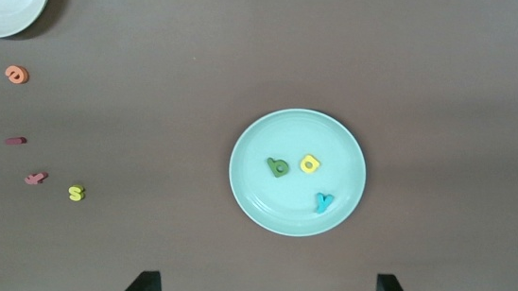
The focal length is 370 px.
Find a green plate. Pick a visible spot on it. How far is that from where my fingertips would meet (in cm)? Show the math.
Where the fingertips would meet: at (272, 282), depth ≈ 16.4 cm
Green plate: at (284, 195), depth ≈ 56.4 cm
Ahead = object depth - fingertip depth = 56.4 - 16.4 = 40.0 cm
Right of the fingertips ≈ -0.7 cm
Down from the fingertips ≈ 1.1 cm
Distance = √(ahead² + right² + down²) = √(40.0² + (-0.7)² + 1.1²) = 40.0 cm
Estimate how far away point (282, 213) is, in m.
0.570
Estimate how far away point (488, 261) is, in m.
0.585
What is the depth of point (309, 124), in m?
0.527
